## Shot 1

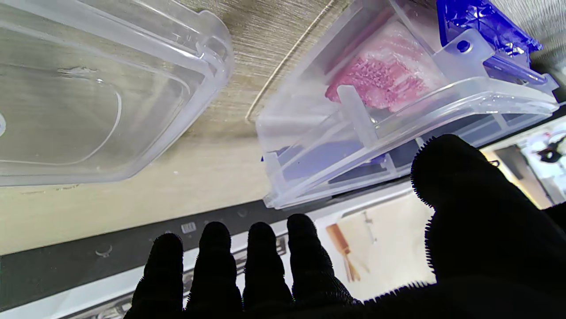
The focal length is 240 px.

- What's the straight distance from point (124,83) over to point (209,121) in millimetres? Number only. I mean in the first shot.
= 63
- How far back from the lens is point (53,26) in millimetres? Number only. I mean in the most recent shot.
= 79
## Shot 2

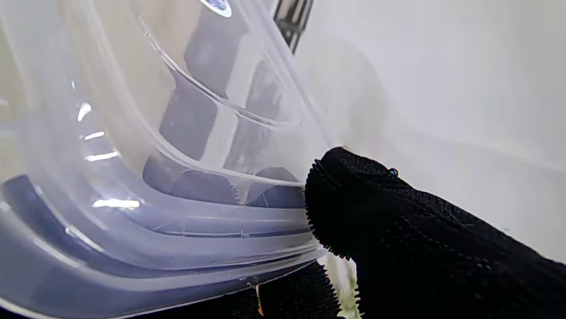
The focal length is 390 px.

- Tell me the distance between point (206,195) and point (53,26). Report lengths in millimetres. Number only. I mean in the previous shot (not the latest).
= 307
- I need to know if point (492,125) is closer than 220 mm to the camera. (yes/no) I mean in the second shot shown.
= No
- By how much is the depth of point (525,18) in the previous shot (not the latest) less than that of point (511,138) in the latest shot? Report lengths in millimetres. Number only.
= 236
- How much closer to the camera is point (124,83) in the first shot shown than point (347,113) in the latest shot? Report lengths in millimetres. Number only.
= 340
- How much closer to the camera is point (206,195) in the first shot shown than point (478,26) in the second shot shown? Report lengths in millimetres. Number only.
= 85
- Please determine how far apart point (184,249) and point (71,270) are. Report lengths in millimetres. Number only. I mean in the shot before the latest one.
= 163
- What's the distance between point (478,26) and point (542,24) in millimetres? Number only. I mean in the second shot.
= 61
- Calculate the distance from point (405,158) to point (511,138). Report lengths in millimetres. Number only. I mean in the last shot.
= 105
